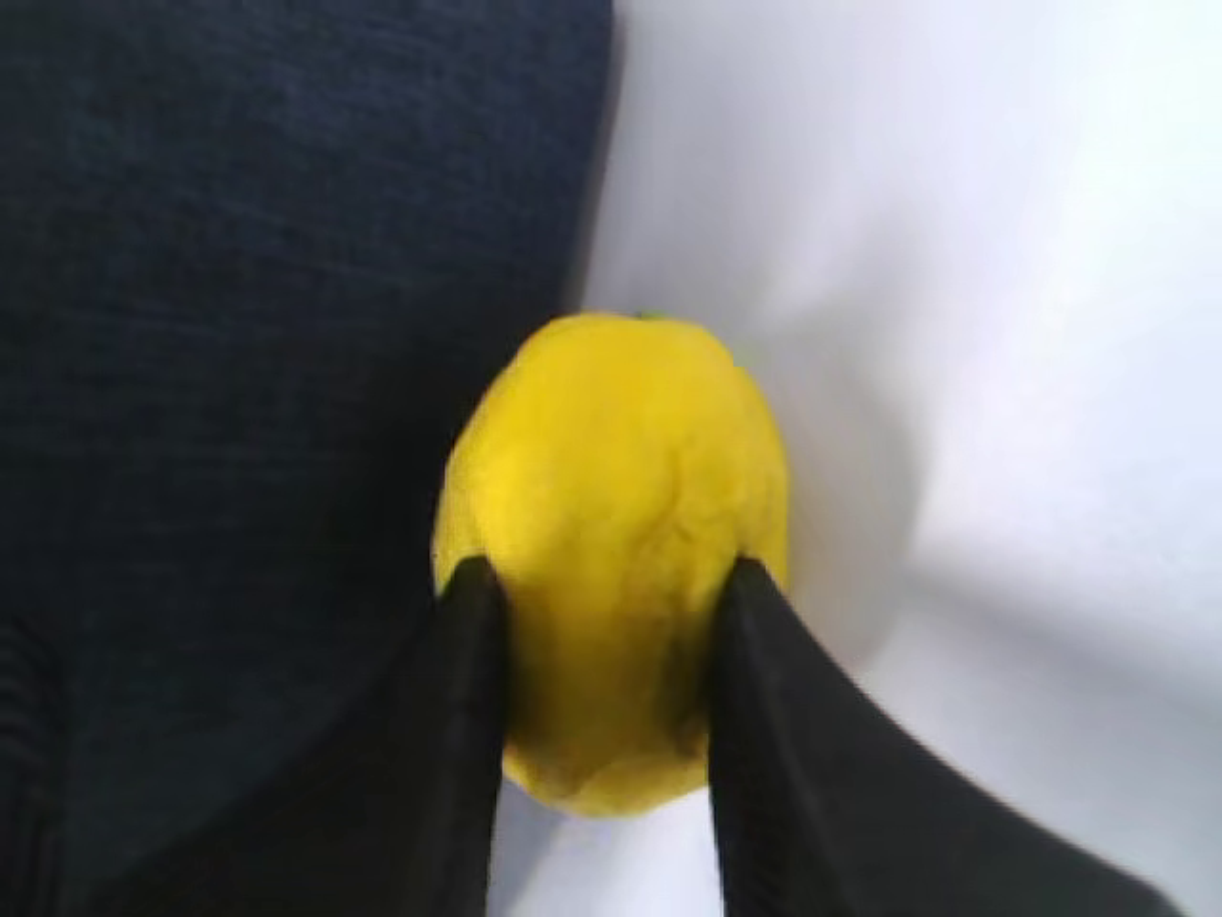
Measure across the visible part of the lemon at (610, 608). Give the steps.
Actual size ≈ 6.2 cm
Edges: (610, 316), (610, 814)
Size in pixels = 814 - 316 = 498 px
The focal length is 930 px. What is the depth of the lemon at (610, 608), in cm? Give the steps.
Distance from the camera = focal length × actual size / size in pixels = 930 × 6.2 / 498 = 11.6 cm
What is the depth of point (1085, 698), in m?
0.121
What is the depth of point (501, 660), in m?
0.100
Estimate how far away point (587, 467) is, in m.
0.107
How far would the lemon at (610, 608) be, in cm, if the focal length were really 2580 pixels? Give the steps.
Distance from the camera = focal length × actual size / size in pixels = 2580 × 6.2 / 498 = 32.1 cm
